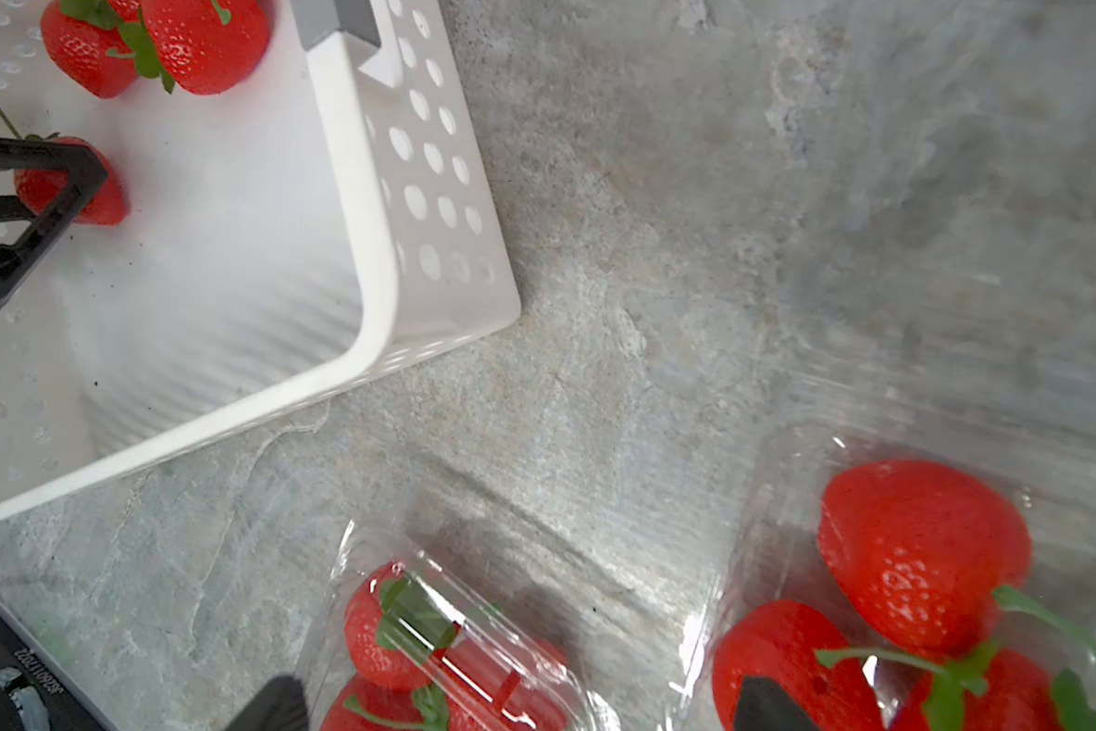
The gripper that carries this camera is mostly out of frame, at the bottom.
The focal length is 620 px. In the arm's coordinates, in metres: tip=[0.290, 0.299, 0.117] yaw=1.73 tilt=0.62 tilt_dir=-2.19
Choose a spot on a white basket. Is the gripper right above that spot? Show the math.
White basket: at (303, 259)
Going straight down, the gripper lands at: (691, 522)
Offset right in the picture ≈ -0.156 m
Offset up in the picture ≈ 0.079 m
Picture right, in the arm's axes = (cos(yaw), sin(yaw)) = (cos(1.73), sin(1.73)) = (-0.159, 0.987)
Picture up, in the arm's axes = (-sin(yaw), cos(yaw)) = (-0.987, -0.159)
Move = offset right * picture right + offset up * picture up = -0.156 * (-0.159, 0.987) + 0.079 * (-0.987, -0.159) = (-0.053, -0.167) m
Goal = tip + move = (0.290, 0.299) + (-0.053, -0.167) = (0.237, 0.132) m
Length of the move = sqrt((-0.053)^2 + (-0.167)^2) = 0.175 m
Lined up (within 0.02 m)? 0.175 >= 0.02, so no
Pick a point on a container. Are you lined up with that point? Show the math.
Container: at (500, 669)
Going straight down, the gripper lands at: (691, 522)
Offset right in the picture ≈ -0.048 m
Offset up in the picture ≈ -0.039 m
Picture right, in the arm's axes = (cos(yaw), sin(yaw)) = (cos(1.73), sin(1.73)) = (-0.159, 0.987)
Picture up, in the arm's axes = (-sin(yaw), cos(yaw)) = (-0.987, -0.159)
Move = offset right * picture right + offset up * picture up = -0.048 * (-0.159, 0.987) + (-0.039) * (-0.987, -0.159) = (0.046, -0.041) m
Goal = tip + move = (0.290, 0.299) + (0.046, -0.041) = (0.336, 0.258) m
Length of the move = sqrt(0.046^2 + (-0.041)^2) = 0.062 m
Lined up (within 0.02 m)? 0.062 >= 0.02, so no
